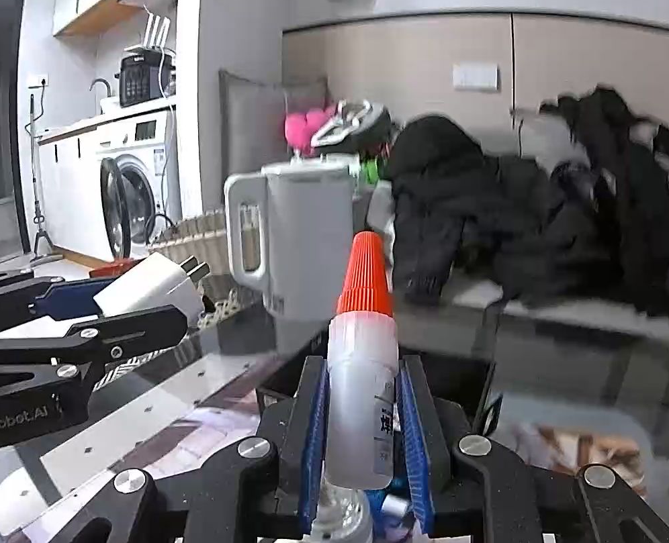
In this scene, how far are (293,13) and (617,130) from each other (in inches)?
58.61

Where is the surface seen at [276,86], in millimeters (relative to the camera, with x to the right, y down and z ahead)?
(-238, -732, 1507)

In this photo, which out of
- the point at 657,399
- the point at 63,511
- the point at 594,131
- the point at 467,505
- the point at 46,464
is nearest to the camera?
the point at 467,505

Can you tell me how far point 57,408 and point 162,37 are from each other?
209.8cm

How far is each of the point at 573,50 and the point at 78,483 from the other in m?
1.66

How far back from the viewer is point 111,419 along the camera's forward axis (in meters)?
0.37

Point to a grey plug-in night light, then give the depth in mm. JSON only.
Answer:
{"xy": [339, 531], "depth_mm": 209}

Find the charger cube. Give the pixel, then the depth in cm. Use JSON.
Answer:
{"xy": [146, 289], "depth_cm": 16.5}

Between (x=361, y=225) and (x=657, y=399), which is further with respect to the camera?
(x=361, y=225)

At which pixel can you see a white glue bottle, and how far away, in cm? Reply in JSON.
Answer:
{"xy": [360, 401], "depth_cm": 9.8}

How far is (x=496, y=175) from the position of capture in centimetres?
109.2

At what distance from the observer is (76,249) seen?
2.28 meters

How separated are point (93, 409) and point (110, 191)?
4.885ft

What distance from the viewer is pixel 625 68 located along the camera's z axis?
103.0 cm

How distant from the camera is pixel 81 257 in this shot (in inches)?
89.83

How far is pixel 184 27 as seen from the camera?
1.29 m

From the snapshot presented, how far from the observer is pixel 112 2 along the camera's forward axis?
6.043ft

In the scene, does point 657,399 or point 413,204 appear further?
point 413,204

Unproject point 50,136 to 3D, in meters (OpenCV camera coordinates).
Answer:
(-1.915, -0.885, 2.159)

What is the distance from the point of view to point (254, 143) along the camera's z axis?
1.47 meters
